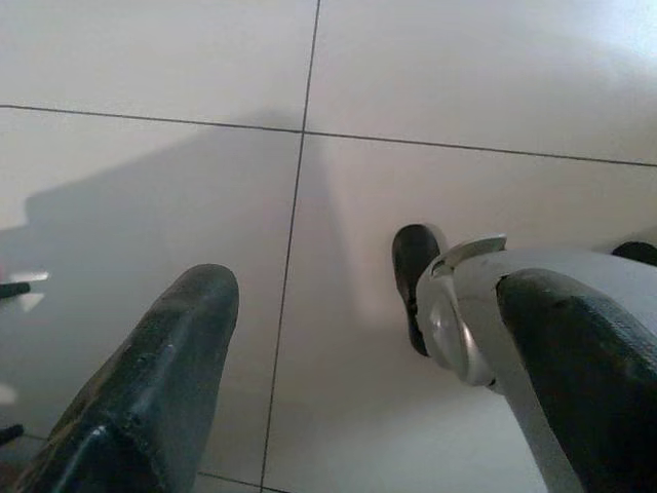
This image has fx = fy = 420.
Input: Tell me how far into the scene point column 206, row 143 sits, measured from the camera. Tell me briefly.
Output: Roughly 0.607 m.
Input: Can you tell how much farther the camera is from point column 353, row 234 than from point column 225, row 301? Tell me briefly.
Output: My estimate is 0.504 m.
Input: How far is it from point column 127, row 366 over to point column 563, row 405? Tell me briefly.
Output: Just about 0.079 m.
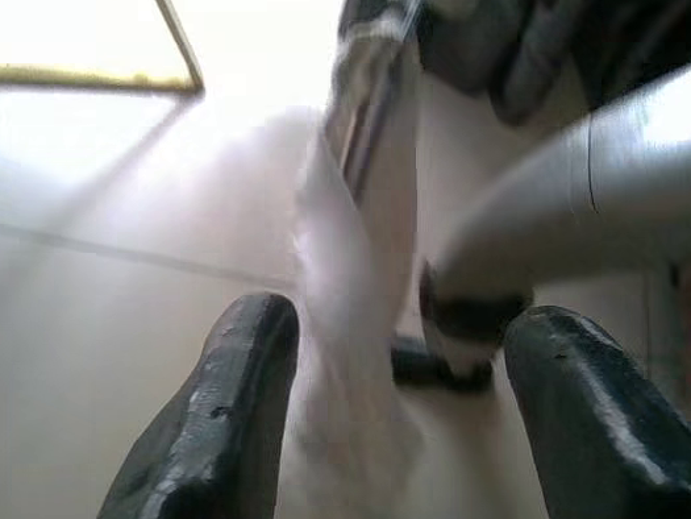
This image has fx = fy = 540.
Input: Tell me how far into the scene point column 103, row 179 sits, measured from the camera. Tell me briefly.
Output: Roughly 0.817 m.
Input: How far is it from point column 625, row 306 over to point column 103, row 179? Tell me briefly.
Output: Just about 0.893 m.
